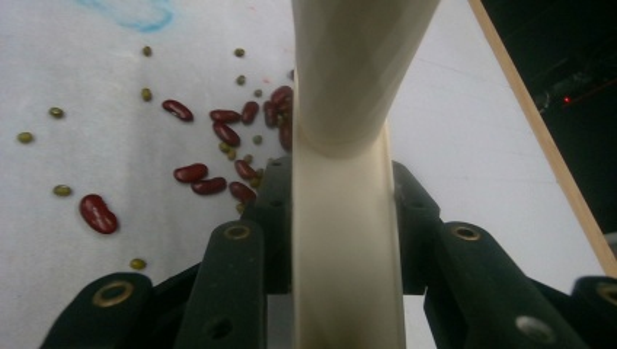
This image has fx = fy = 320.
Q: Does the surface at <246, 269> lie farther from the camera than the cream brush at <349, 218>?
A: no
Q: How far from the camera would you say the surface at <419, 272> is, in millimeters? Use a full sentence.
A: Measured from the camera, the surface at <419, 272> is 80 mm away.
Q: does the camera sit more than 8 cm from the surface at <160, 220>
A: yes
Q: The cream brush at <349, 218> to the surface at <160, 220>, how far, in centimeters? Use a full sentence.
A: The cream brush at <349, 218> and the surface at <160, 220> sit about 8.5 cm from each other.
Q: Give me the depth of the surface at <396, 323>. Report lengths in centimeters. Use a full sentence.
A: The distance between the lens and the surface at <396, 323> is 7.3 cm.
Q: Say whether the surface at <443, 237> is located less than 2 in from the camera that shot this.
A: no
